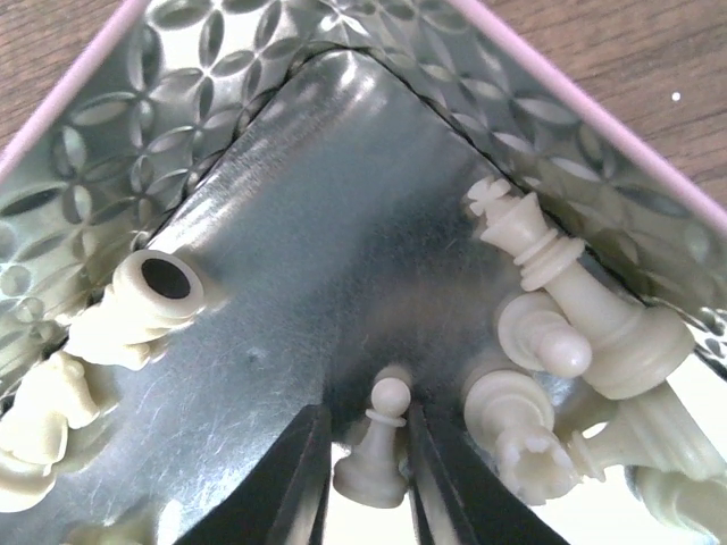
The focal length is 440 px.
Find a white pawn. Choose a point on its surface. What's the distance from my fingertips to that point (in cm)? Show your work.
Where the fingertips would meet: pixel (368, 432), depth ~ 9.5 cm
White pawn: pixel (367, 477), depth ~ 8.9 cm
Ahead = object depth - fingertip depth = 8.9 - 9.5 = -0.6 cm
Right of the fingertips ~ 0.0 cm
Down from the fingertips ~ 0.7 cm
Total distance = sqrt(ahead**2 + right**2 + down**2) = sqrt((-0.6)**2 + 0.0**2 + 0.7**2) = 0.9 cm
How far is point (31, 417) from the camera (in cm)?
9.6
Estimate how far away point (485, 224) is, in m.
0.093
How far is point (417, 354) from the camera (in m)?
0.097
